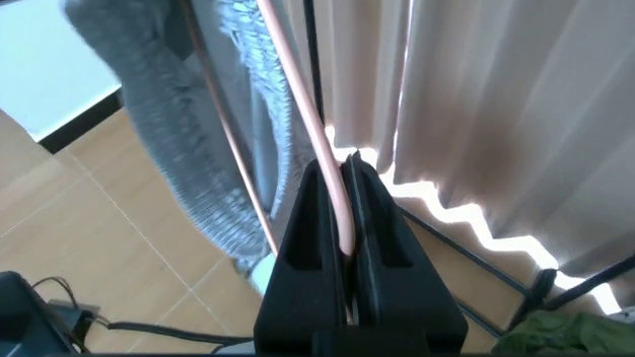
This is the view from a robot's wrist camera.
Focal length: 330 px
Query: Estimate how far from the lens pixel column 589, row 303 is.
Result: It's about 92.3 cm away.
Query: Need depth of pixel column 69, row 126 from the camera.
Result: Approximately 160.6 cm.
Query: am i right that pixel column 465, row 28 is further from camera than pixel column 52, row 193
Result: no
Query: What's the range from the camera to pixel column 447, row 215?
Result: About 115.3 cm from the camera.
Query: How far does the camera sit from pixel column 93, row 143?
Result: The camera is 160.2 cm from pixel column 93, row 143.
